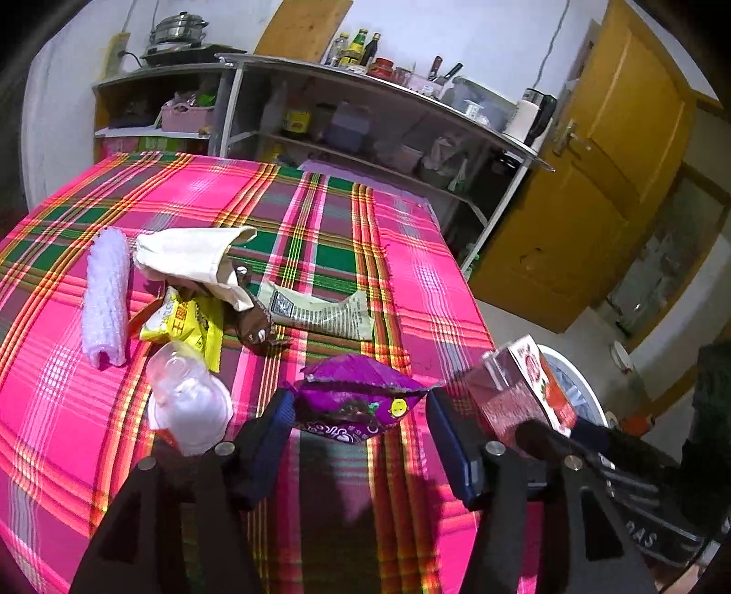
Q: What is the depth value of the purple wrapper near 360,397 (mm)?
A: Approximately 111 mm
